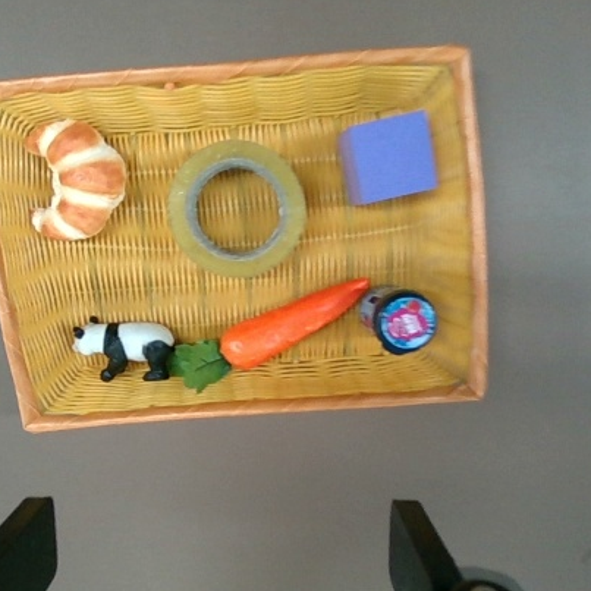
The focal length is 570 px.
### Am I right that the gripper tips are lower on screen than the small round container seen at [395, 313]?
yes

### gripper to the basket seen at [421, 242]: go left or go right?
right

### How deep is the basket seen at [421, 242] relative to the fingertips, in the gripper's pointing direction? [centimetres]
35.1 cm

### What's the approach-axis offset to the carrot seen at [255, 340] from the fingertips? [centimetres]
33.2 cm

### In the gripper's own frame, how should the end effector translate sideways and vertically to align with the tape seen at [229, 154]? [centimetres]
1.3 cm left, 16.7 cm up

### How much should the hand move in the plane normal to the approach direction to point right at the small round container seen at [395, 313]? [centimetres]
11.6 cm right, 4.2 cm up

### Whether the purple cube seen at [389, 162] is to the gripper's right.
yes

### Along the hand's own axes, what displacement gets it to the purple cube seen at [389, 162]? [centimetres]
11.2 cm right, 15.9 cm up, 29.3 cm forward

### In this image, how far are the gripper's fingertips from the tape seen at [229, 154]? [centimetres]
34.9 cm

